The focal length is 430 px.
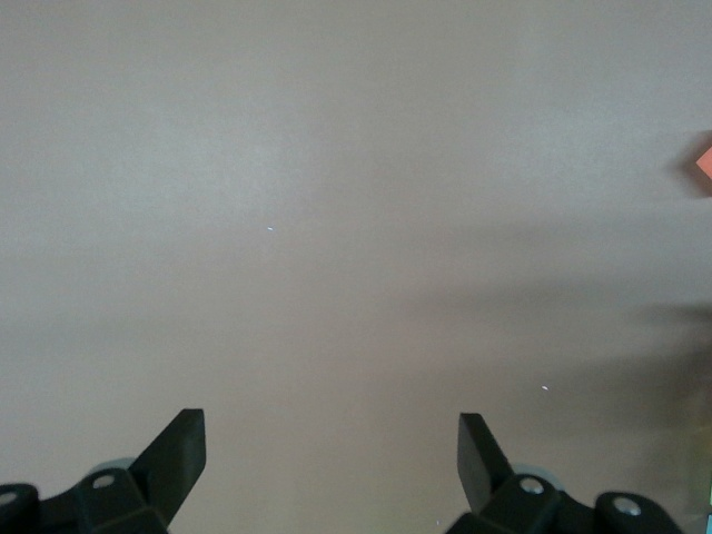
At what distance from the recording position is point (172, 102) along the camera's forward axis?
0.543 m

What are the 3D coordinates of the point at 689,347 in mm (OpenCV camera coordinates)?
(455, 105, 590)

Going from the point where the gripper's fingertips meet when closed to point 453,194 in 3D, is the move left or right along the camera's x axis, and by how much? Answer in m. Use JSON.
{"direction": "right", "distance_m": 0.132}

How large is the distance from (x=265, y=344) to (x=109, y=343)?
0.220 m

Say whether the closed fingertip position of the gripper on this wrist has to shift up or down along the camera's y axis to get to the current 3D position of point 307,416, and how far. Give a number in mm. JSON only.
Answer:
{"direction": "down", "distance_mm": 145}

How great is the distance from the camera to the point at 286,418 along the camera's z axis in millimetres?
616

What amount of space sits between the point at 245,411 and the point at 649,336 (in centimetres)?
57.3

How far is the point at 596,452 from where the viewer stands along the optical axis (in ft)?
2.028

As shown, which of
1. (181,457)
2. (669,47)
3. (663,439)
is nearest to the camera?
(181,457)

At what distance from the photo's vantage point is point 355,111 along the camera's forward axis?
0.542 metres

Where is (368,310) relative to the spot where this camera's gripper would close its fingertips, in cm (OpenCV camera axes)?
(2.3, -0.9, 42.3)

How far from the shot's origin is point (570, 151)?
547 mm

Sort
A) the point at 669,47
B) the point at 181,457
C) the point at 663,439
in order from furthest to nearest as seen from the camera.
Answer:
1. the point at 663,439
2. the point at 669,47
3. the point at 181,457

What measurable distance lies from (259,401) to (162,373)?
14.2cm

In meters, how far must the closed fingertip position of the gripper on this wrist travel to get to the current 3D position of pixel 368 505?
0.554

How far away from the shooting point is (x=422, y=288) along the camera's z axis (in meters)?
0.580

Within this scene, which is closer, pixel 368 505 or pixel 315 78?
pixel 315 78

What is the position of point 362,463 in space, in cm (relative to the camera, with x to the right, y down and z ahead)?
(0.4, 27.9, 62.7)

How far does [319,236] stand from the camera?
1.870 ft

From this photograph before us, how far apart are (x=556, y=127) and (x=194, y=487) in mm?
715

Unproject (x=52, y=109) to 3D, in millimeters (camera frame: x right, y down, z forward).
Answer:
(-393, -208, 547)

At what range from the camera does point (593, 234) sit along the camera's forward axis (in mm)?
564

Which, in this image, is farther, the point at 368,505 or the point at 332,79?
the point at 368,505

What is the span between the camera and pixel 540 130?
0.543 meters

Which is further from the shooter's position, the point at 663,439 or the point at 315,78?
the point at 663,439

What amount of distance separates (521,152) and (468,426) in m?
0.486

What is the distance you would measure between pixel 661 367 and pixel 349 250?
0.463 meters
